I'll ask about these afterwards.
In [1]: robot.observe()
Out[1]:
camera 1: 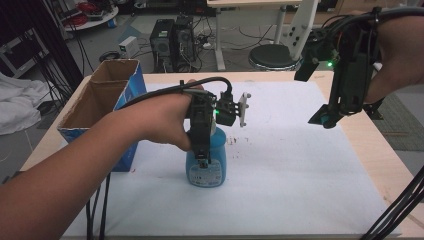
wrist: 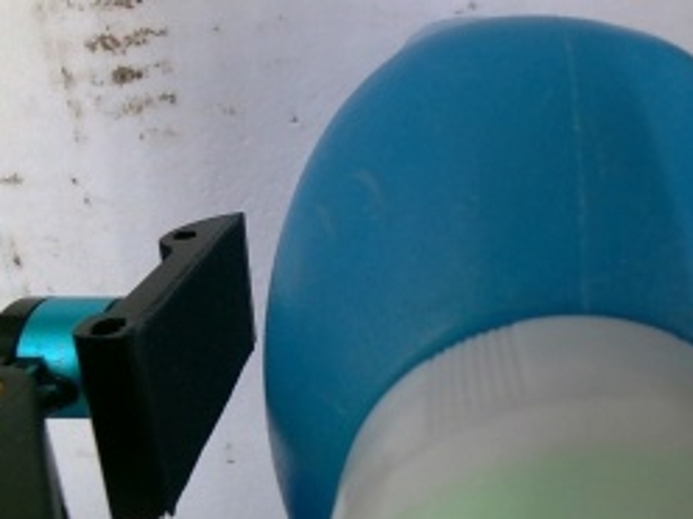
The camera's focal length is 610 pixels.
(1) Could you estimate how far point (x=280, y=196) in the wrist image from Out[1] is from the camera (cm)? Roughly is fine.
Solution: 22 centimetres
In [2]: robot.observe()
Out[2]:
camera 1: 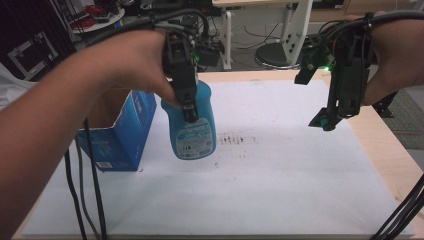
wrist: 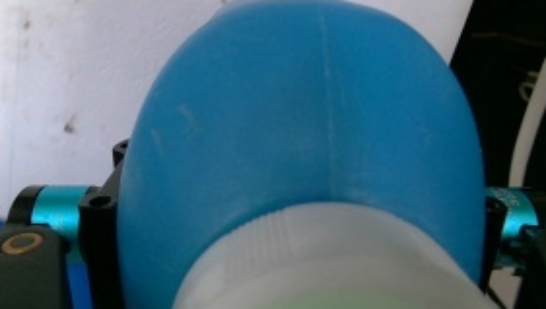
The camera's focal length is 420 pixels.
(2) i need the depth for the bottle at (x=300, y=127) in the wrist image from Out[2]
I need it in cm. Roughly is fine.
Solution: 8 centimetres
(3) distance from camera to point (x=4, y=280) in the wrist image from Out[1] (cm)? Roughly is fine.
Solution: 25 centimetres
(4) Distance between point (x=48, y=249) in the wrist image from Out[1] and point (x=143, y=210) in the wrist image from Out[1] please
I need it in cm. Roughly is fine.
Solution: 4 centimetres
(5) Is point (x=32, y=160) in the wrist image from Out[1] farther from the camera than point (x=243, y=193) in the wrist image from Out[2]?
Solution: Yep
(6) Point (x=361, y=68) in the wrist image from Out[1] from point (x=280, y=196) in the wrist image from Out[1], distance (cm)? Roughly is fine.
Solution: 5 centimetres
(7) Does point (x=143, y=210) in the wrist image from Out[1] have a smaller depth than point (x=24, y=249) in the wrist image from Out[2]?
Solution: Nope
